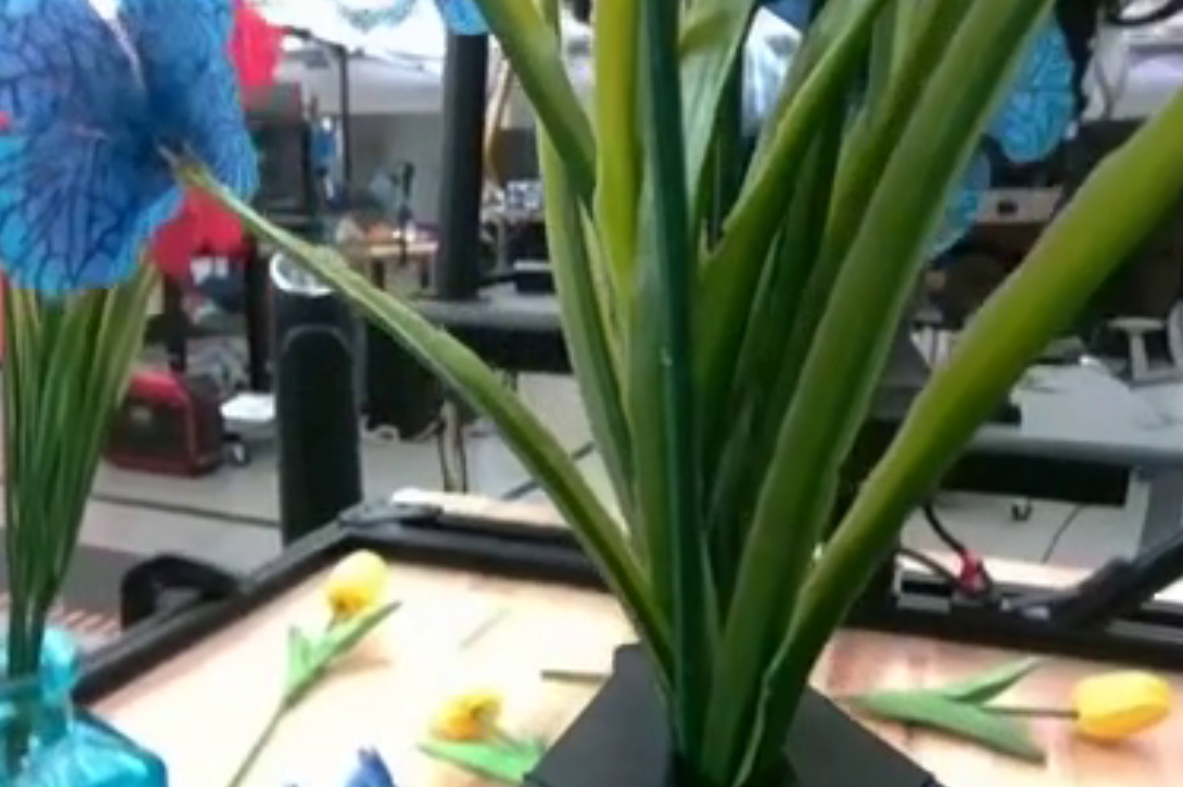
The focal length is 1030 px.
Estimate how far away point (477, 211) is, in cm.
109.7
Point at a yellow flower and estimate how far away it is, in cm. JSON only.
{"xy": [1121, 696], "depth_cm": 52.3}
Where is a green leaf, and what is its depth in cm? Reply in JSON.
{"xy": [918, 709], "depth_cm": 54.5}
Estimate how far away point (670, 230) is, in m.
0.087
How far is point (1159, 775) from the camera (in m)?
0.499
